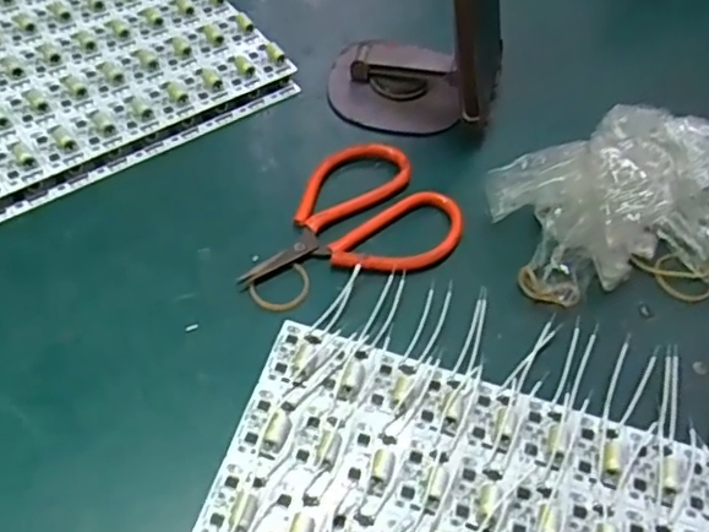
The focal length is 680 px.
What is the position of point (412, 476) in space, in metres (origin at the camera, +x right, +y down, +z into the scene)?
(0.023, 0.086, 0.280)

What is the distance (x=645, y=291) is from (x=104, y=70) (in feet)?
1.040

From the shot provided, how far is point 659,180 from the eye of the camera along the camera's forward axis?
294 millimetres

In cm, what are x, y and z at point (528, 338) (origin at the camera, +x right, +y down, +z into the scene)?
(8.0, 3.4, 32.0)

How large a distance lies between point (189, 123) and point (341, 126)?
8.7cm

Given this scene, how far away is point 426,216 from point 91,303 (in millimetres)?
174

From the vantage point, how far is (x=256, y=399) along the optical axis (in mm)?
294

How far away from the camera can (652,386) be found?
30.9cm

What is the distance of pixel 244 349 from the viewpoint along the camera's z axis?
30.7 centimetres

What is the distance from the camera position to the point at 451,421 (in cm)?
29.1

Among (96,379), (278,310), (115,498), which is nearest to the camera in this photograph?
(115,498)

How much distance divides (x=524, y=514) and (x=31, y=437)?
202mm

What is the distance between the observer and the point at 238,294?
324mm

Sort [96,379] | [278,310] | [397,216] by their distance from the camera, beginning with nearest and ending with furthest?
[96,379] < [278,310] < [397,216]

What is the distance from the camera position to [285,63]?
16.07 inches

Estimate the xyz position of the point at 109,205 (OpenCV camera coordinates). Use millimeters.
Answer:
(-129, -32, 354)

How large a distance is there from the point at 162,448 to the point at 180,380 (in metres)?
0.031

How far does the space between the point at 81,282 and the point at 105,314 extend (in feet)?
0.074

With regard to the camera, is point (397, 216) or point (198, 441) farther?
point (397, 216)

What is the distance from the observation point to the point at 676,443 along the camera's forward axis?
296 mm

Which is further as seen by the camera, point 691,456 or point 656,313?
point 656,313

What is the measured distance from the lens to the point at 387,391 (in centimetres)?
30.1

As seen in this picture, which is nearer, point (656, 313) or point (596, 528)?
point (596, 528)
